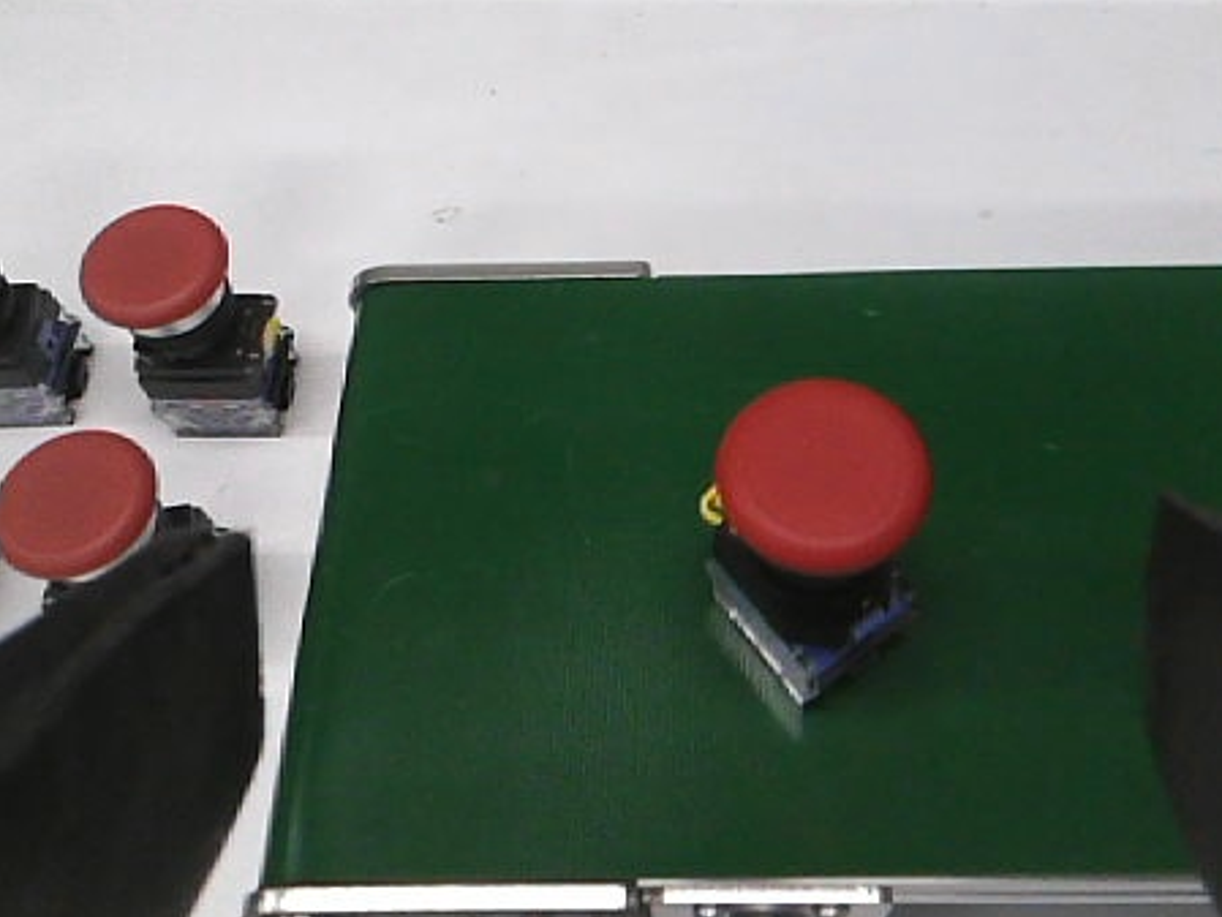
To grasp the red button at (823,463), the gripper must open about 0.04 meters.
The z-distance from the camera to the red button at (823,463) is 0.25 meters.
